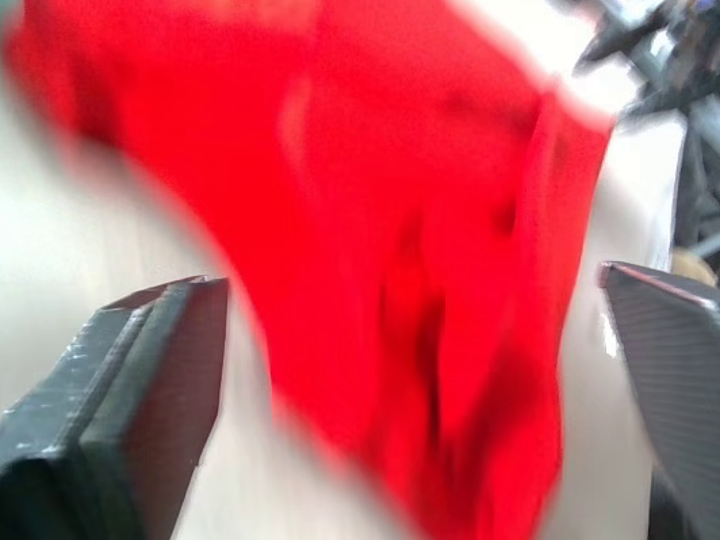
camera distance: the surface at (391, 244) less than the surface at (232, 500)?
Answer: Nope
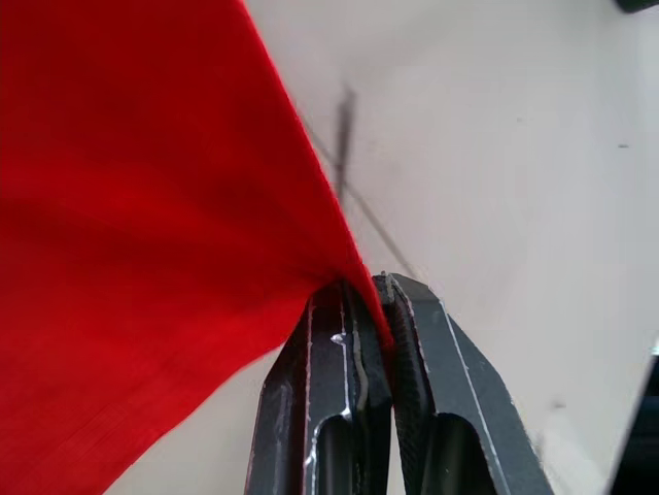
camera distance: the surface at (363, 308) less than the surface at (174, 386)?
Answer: Yep
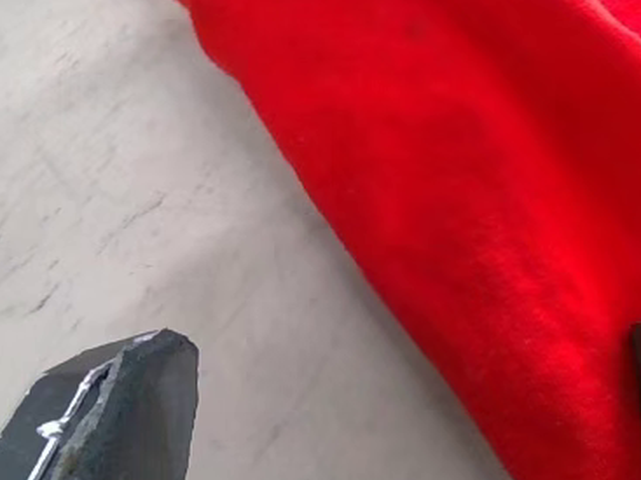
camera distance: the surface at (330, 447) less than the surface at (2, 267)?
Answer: Yep
